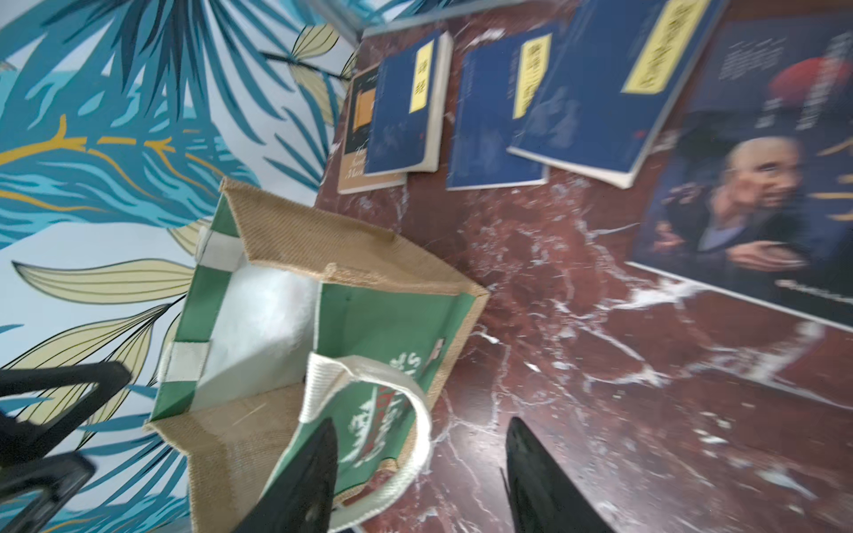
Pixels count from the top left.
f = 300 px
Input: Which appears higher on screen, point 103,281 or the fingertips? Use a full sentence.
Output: Point 103,281 is higher in the camera image.
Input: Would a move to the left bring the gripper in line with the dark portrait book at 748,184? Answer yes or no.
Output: No
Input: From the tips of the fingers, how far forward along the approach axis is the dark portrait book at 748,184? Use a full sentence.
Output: In the pointing direction, the distance still to close between the jaws and the dark portrait book at 748,184 is 185 mm.
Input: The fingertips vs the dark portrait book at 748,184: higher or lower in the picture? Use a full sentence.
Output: The fingertips are lower in the picture.
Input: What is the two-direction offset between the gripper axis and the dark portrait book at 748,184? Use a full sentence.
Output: The alignment correction needed for the dark portrait book at 748,184 in the gripper's frame is 268 mm to the right and 32 mm up.
